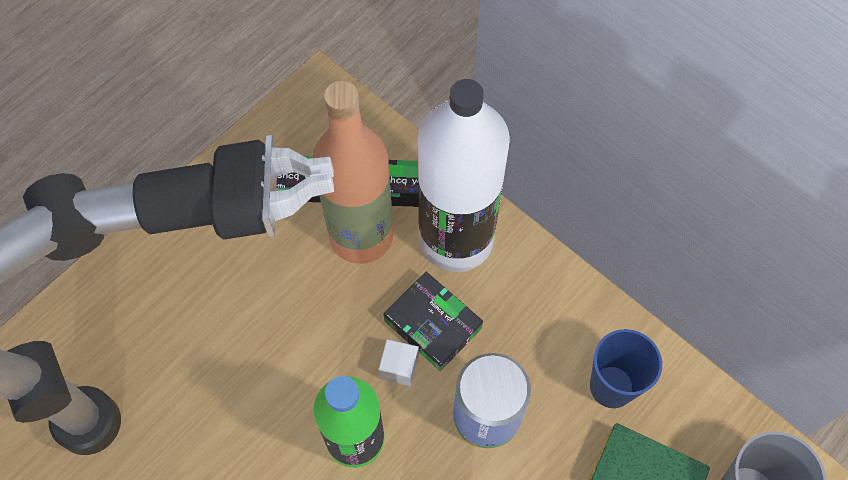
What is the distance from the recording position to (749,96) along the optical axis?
1.277 metres

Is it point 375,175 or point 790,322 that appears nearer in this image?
point 375,175

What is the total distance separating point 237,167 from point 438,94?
4.626ft

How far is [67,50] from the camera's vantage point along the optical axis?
7.384ft

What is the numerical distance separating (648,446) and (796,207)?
0.533 metres

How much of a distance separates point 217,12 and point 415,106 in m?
0.533

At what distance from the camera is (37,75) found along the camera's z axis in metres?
2.223

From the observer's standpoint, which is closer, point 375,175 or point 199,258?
point 375,175

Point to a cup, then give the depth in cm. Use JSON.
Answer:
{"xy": [624, 367], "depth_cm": 106.9}

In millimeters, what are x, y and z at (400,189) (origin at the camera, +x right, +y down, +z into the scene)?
(-27, -59, 1132)

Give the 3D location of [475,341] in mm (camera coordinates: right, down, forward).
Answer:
(58, 114, 1095)

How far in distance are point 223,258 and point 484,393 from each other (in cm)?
36.6

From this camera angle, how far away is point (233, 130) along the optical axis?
120.6 centimetres

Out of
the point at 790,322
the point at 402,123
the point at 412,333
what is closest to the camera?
the point at 412,333

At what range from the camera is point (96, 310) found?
1.110 meters

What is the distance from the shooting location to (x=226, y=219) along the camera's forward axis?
0.802 m

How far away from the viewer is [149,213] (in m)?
0.820

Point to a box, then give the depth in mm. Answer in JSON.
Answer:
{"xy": [433, 320], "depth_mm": 1075}

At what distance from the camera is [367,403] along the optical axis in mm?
912
